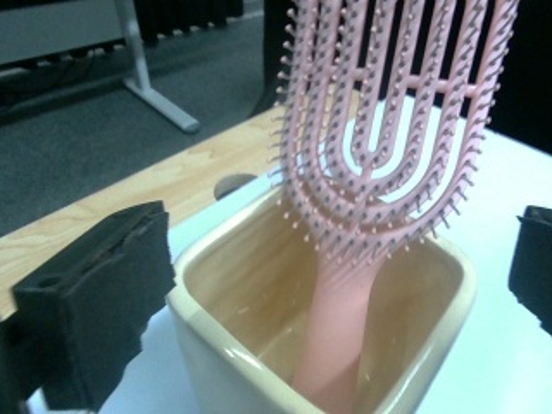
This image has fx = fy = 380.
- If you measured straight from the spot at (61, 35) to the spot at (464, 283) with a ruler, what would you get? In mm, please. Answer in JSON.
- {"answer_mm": 1704}
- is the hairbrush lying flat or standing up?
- it's standing up with its handle down inside the container.
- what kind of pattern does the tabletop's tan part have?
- light wood grain
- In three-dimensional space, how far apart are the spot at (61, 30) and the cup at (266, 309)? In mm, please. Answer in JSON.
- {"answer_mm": 1623}
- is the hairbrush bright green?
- no, it's pink
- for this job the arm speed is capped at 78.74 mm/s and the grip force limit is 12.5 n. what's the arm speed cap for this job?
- 78.74 mm/s
